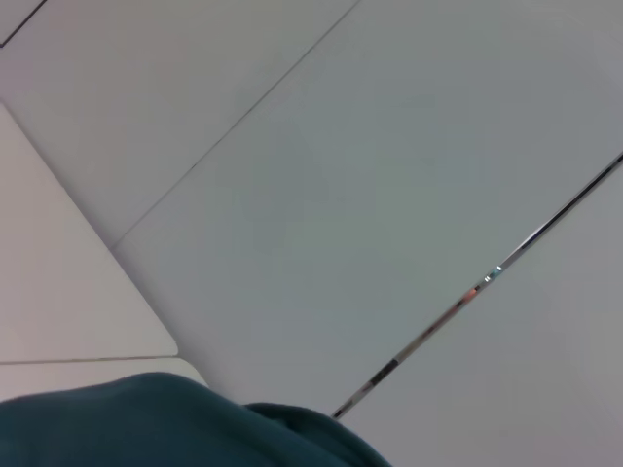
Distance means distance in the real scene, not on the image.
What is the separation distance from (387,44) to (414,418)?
1.590 feet

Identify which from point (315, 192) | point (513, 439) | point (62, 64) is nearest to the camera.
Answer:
point (513, 439)

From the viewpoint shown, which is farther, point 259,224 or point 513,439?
point 259,224

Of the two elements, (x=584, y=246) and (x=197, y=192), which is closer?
(x=584, y=246)

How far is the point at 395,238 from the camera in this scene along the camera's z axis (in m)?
0.756

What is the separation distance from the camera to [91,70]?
0.922m

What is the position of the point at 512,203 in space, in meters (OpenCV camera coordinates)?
(0.252, -0.041, 0.724)

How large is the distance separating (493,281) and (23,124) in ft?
2.441

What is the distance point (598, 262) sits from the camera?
2.268 feet

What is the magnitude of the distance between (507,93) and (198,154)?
1.392 feet

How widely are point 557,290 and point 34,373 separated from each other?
0.561 meters

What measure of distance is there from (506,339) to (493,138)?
0.807ft

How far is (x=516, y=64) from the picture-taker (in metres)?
0.746

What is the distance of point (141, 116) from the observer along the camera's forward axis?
2.911ft

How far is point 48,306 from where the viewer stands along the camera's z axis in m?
0.618

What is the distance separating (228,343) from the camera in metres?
0.799

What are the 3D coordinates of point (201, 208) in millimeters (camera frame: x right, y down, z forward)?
(-147, -41, 839)

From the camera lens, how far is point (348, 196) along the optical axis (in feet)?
2.563

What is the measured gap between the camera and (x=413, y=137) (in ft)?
2.522

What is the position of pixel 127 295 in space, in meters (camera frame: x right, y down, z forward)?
(-0.237, 0.077, 0.792)

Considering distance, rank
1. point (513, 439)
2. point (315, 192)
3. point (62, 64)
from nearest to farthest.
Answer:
point (513, 439)
point (315, 192)
point (62, 64)

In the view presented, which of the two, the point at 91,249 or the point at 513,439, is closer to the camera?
the point at 513,439

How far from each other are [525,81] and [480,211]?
0.171 m
